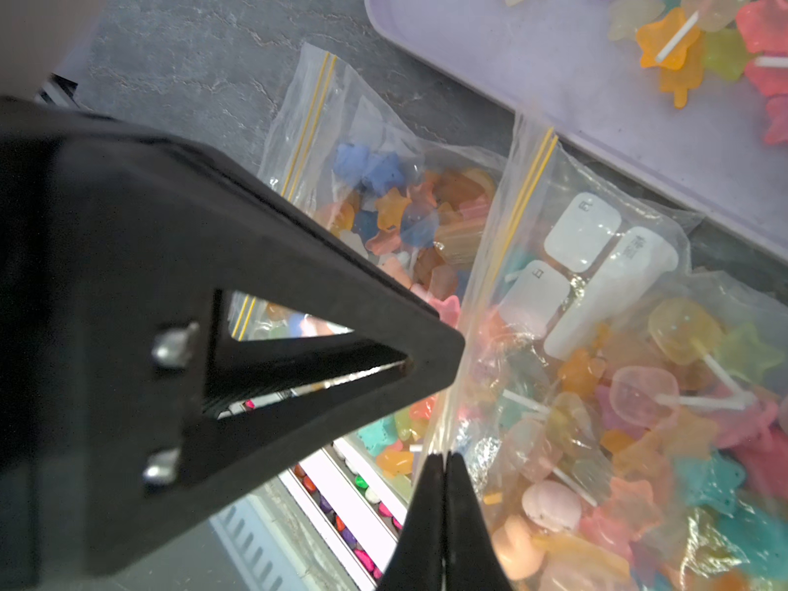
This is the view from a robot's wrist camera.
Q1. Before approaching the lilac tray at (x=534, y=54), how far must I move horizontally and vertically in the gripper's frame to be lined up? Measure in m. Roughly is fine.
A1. To line the gripper up with the lilac tray at (x=534, y=54) in its own frame, it should move 0.05 meters right and 0.11 meters up.

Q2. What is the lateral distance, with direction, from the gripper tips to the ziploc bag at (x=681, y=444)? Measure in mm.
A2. Close to 84 millimeters right.

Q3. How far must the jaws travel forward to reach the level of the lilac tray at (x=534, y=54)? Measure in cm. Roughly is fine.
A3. Looks like 13 centimeters.

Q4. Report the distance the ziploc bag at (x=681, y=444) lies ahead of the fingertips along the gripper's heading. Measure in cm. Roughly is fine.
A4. Around 2 centimeters forward.

